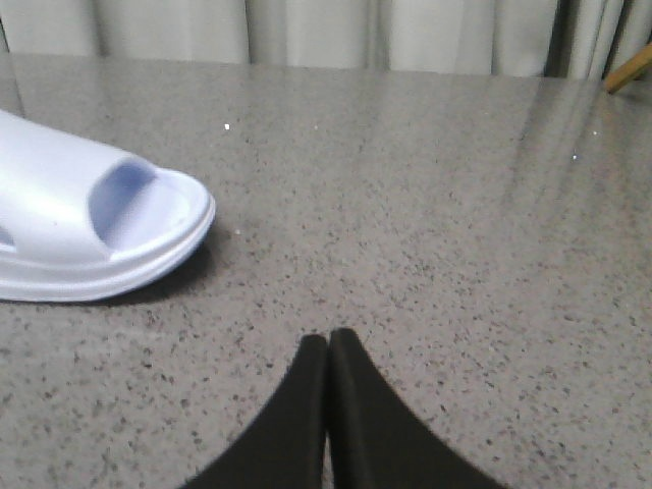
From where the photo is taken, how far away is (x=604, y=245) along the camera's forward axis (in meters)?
0.285

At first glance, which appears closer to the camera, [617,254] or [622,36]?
[617,254]

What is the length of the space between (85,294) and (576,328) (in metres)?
0.213

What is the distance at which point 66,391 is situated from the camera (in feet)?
0.586

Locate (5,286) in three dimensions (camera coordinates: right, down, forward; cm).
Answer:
(-13.7, 2.2, 21.2)

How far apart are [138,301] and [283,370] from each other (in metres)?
0.078

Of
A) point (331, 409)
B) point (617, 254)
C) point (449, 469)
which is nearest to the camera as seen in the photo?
point (449, 469)

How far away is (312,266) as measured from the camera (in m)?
0.251

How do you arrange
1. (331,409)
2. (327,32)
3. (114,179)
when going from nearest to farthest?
(331,409), (114,179), (327,32)

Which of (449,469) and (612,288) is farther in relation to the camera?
(612,288)

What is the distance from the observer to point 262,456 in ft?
0.224

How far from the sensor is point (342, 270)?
0.249 meters

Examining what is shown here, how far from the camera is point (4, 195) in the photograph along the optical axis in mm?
207

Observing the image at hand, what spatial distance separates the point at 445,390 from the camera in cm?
18.8

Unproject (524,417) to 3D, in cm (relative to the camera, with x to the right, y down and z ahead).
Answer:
(6.9, 6.5, 17.9)

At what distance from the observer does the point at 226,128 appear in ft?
1.333

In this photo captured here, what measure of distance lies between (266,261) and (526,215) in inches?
6.53

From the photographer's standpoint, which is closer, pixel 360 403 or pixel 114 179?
pixel 360 403

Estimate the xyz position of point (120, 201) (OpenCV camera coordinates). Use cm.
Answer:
(-10.4, -1.6, 25.0)

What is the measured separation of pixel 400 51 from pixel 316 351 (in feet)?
1.824

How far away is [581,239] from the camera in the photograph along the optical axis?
288 millimetres

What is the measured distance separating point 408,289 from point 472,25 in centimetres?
45.3

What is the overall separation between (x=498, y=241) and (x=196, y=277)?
0.166 metres
